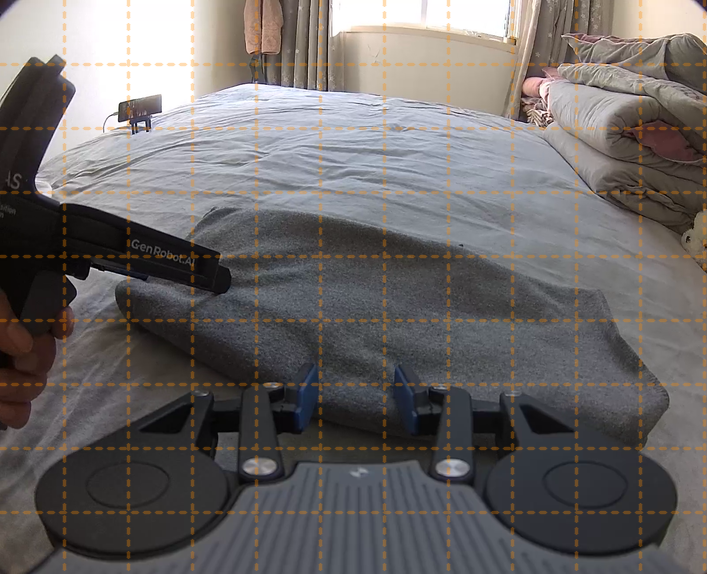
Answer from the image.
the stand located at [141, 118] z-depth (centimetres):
77.4
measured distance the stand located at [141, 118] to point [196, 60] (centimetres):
140.8
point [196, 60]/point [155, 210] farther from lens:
point [196, 60]
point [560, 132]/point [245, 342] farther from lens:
point [560, 132]
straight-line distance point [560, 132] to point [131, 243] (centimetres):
98.9
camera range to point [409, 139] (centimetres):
60.3
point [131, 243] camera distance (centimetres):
10.6
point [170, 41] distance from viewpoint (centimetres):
137.5
